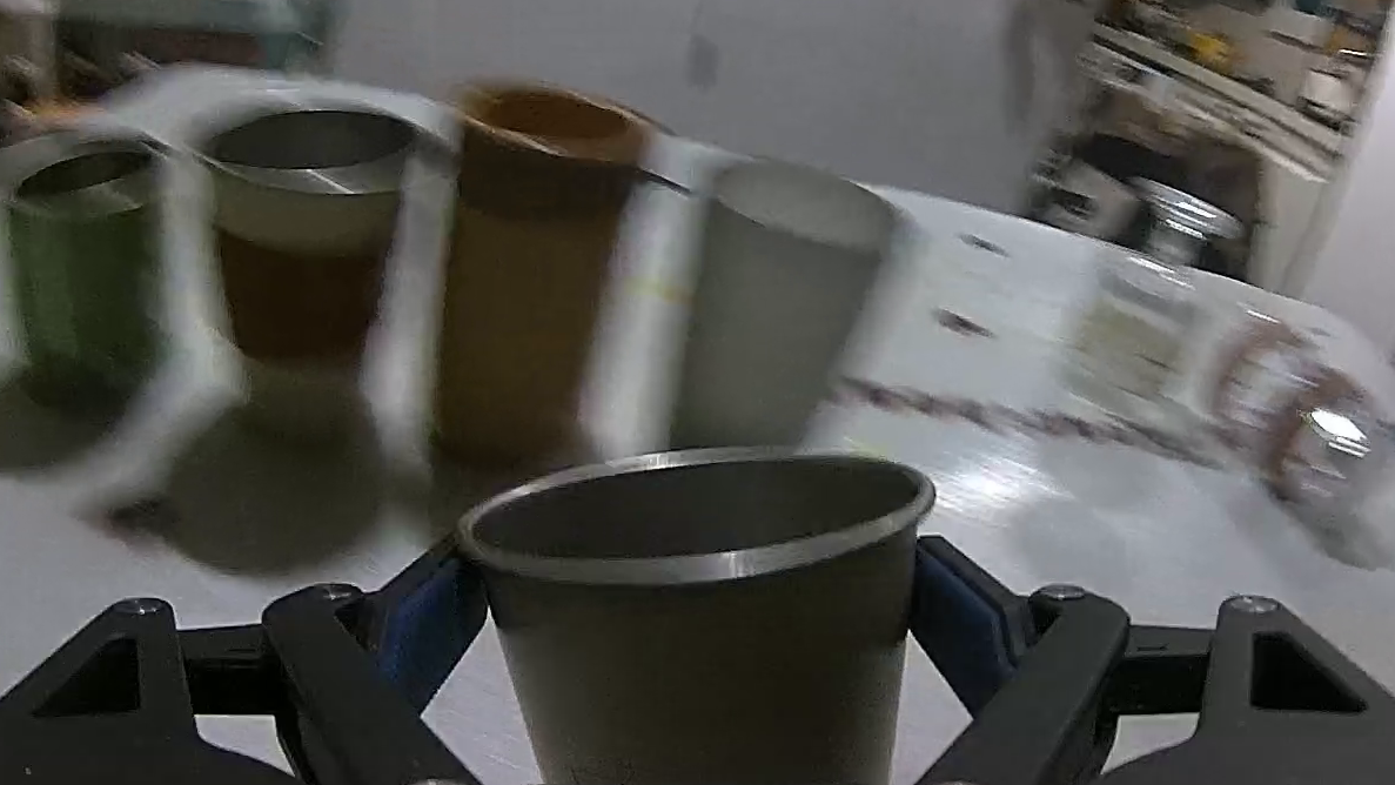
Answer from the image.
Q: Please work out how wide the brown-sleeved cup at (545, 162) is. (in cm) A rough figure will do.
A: 5 cm
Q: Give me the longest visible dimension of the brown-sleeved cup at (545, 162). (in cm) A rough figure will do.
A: 13 cm
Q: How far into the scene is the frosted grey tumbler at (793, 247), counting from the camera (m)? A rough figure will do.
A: 0.26 m
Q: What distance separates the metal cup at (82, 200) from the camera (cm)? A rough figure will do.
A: 24 cm
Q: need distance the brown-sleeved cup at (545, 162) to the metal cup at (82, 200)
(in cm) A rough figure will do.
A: 16 cm
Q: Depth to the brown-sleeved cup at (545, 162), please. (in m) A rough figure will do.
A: 0.25 m
